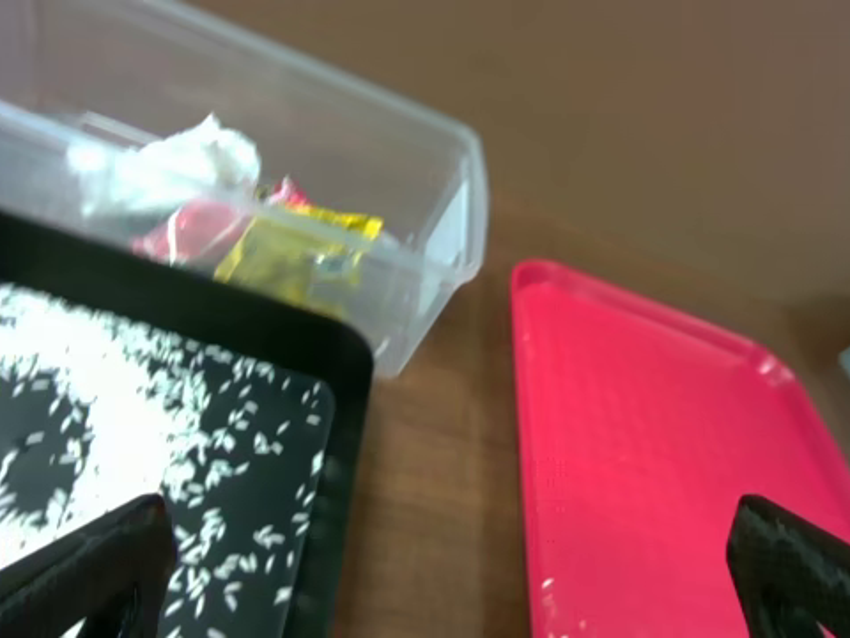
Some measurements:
What's the left-right separation from the fingertips to the red tray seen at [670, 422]?
15.9 centimetres to the right.
how much further forward from the gripper tips to the red tray
Approximately 28.0 centimetres.
